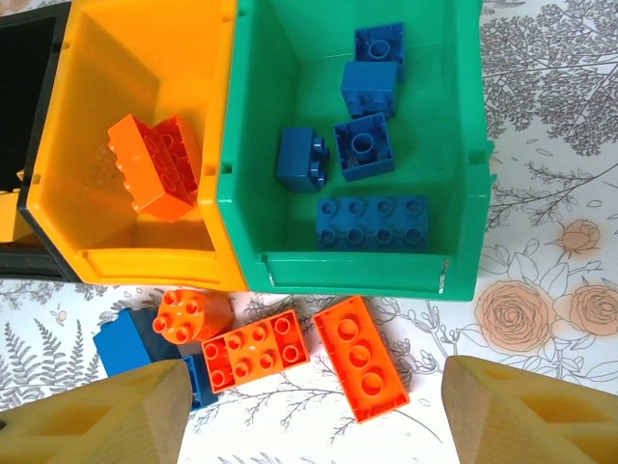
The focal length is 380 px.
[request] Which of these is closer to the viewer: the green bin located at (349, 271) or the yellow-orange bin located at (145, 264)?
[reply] The green bin.
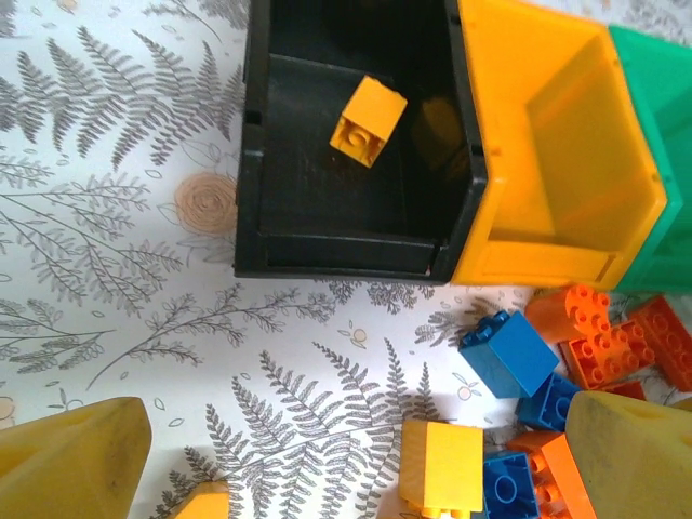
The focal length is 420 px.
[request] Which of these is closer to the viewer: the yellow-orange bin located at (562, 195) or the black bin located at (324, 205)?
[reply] The black bin.
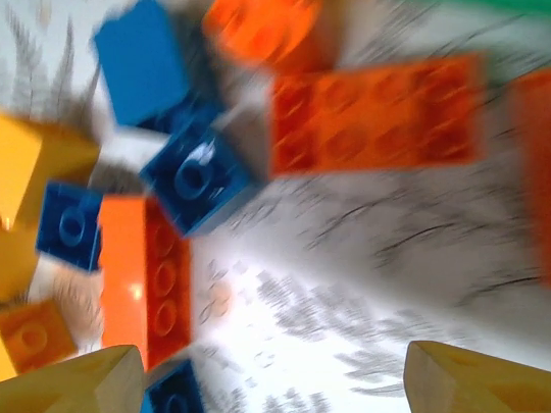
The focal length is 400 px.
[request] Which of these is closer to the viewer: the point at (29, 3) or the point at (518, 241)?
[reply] The point at (518, 241).
